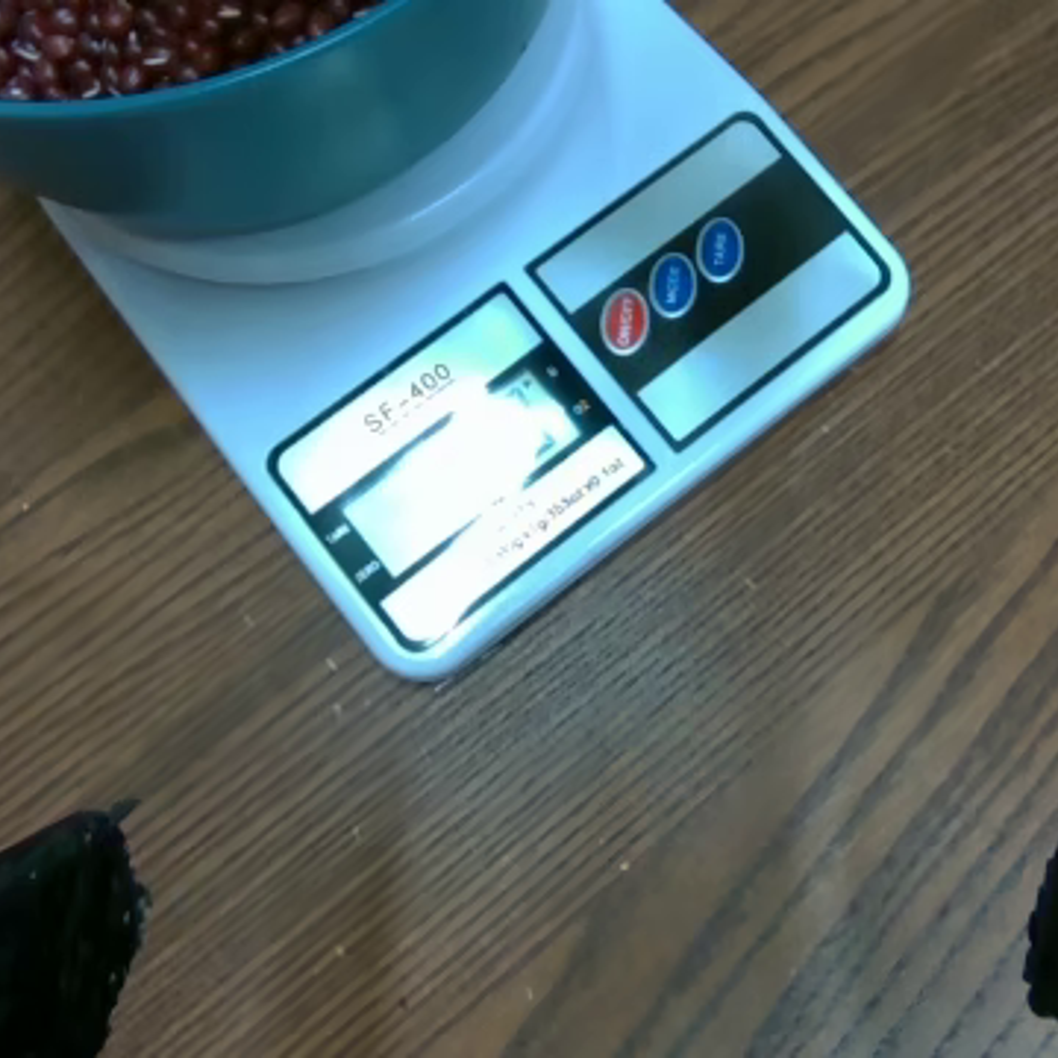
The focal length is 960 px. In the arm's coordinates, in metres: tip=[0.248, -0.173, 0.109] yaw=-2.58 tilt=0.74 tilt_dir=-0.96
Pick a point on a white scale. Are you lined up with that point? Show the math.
White scale: at (454, 504)
Spot straight below the gripper: (617, 836)
Error right in the image ≈ -0.035 m
Error up in the image ≈ 0.070 m
Image right, in the arm's axes = (cos(yaw), sin(yaw)) = (cos(-2.58), sin(-2.58)) = (-0.846, -0.533)
Image up, in the arm's axes = (-sin(yaw), cos(yaw)) = (0.533, -0.846)
Move = error right × image right + error up × image up = -0.035 × (-0.846, -0.533) + 0.070 × (0.533, -0.846) = (0.067, -0.041) m
Target = tip + move = (0.248, -0.173) + (0.067, -0.041) = (0.315, -0.214) m
Length of the move = √(0.067² + (-0.041)²) = 0.079 m
Lined up (within 0.02 m)? 0.079 ≥ 0.02, so no
